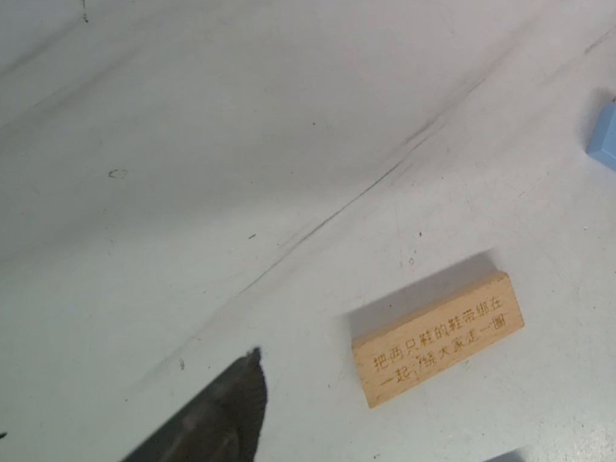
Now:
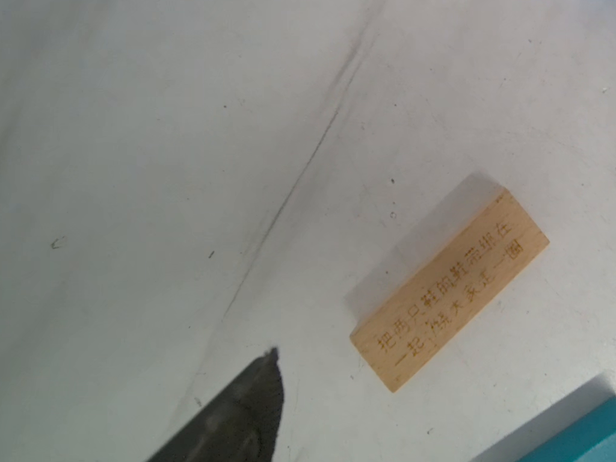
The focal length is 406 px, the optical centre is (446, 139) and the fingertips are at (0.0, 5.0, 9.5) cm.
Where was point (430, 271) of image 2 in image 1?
[432, 316]
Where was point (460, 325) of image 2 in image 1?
[442, 368]
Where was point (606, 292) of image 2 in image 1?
[545, 380]
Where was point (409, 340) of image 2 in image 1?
[398, 367]
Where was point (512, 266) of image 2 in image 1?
[494, 334]
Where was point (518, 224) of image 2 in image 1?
[508, 303]
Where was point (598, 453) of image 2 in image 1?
out of view
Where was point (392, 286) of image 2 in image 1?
[392, 318]
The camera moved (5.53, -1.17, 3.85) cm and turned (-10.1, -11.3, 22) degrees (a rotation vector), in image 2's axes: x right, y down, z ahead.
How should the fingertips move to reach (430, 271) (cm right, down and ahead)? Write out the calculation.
In image 1: (432, 316)
Lens distortion: small
Corrected for the turn = (432, 316) rotated by (10.1, 11.3, -22) degrees = (562, 219)
Shift in x = 562 - 430 = 132 px
Pixels from centre = 562 - 446 = 116 px
Depth = (focal length * move right - pixels from centre * move ahead) / shift = (406 * 5.53 - 116 * 3.85) / 132 = (2245.18 - 446.6) / 132 = 1798.58 / 132 = 13.6 cm
Right of the camera: about -0.5 cm
Down from the camera: about 4.1 cm
From the fingertips = (right, down, depth) - fingertips = (-0.5, 4.1, 13.6) - (0.0, 5.0, 9.5) = (-0.5, -0.9, 4.1) cm
Between the fingers? no
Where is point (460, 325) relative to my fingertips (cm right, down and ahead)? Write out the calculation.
In image 1: (442, 368)
Lens distortion: small
Corrected for the turn = (442, 368) rotated by (10.1, 11.3, -22) degrees = (589, 260)
Shift in x = 589 - 460 = 129 px
Pixels from centre = 589 - 446 = 143 px
Depth = (focal length * move right - pixels from centre * move ahead) / shift = (406 * 5.53 - 143 * 3.85) / 129 = (2245.18 - 550.55) / 129 = 1694.63 / 129 = 13.1 cm
Right of the camera: about 0.4 cm
Down from the camera: about 5.7 cm
From the fingertips = (right, down, depth) - fingertips = (0.4, 5.7, 13.1) - (0.0, 5.0, 9.5) = (0.4, 0.7, 3.6) cm
Between the fingers? no
